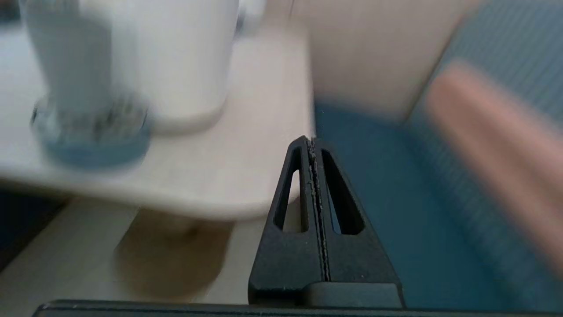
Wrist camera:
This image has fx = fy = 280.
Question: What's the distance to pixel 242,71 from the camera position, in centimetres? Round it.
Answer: 69 cm, roughly.

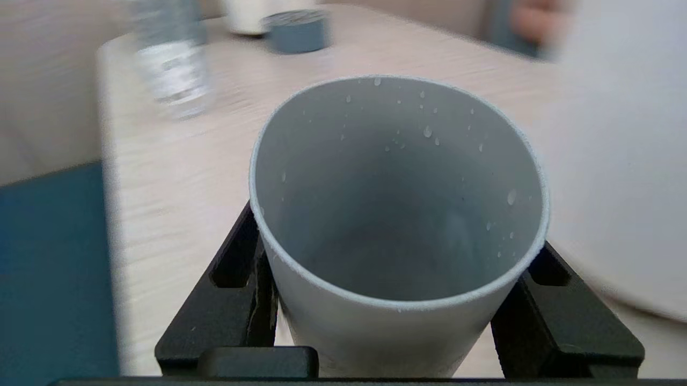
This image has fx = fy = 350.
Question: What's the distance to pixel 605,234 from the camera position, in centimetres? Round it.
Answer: 22 cm, roughly.

